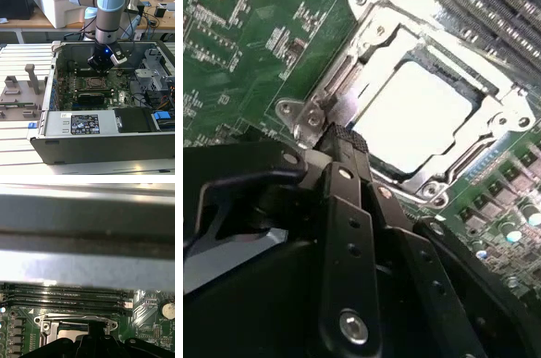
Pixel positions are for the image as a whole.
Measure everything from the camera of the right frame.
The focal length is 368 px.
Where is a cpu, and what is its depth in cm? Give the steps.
Position in the image: (415, 114)
Endpoints: (381, 159), (444, 81)
Size in the image = √((444 - 381)² + (159 - 81)²) = 100 px
True size ≈ 4.4 cm
Distance = focal length · true size / size in the image = 368 · 4.4 / 100 = 16.2 cm
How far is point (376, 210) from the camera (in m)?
0.117
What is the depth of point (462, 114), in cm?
16.1
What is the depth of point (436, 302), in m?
0.080
